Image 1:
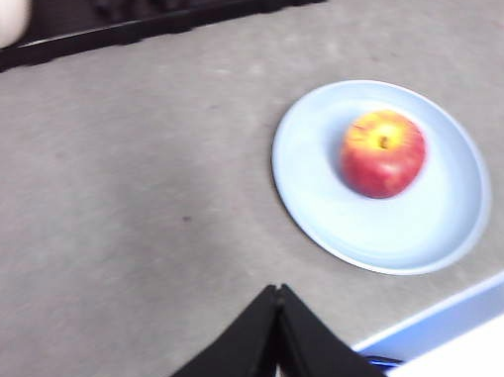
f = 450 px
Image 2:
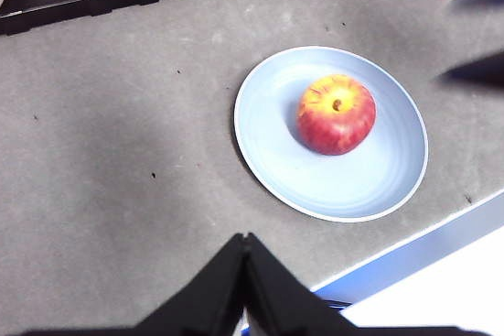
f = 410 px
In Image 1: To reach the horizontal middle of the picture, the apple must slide left.
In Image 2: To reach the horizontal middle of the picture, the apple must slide left.
